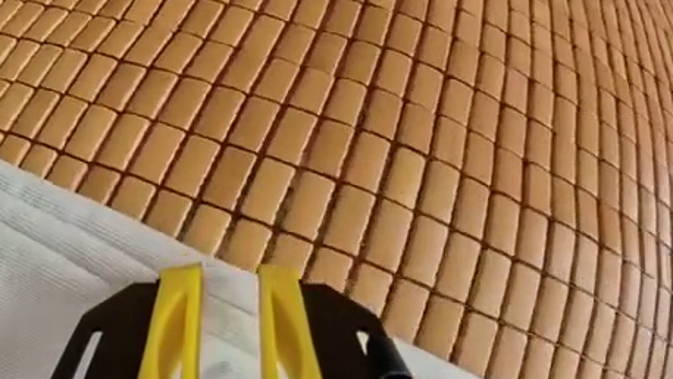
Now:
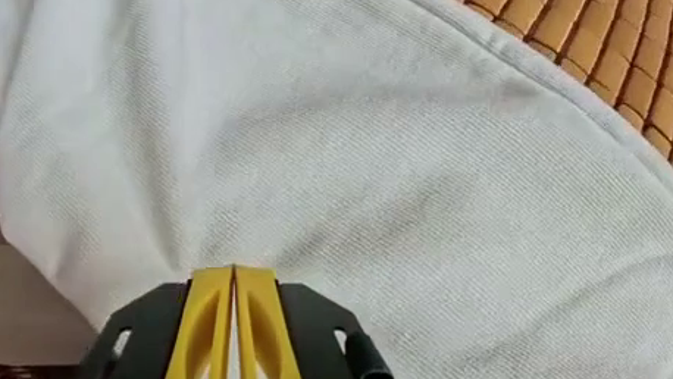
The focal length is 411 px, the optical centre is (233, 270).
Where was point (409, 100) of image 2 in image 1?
out of view
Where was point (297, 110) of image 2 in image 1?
out of view
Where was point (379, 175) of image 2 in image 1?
out of view
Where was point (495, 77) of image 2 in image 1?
[16, 258]
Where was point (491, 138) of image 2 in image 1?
[15, 328]
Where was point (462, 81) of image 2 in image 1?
out of view
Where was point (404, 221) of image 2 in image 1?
out of view
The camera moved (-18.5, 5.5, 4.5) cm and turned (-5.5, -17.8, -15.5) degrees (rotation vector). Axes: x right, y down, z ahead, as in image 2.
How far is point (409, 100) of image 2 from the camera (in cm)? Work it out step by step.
Match in image 1: out of view, so can't triangulate
Depth by eye ~ 19.8 cm
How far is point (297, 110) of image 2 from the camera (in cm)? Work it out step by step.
Match in image 1: out of view, so can't triangulate
Depth by eye ~ 21.6 cm
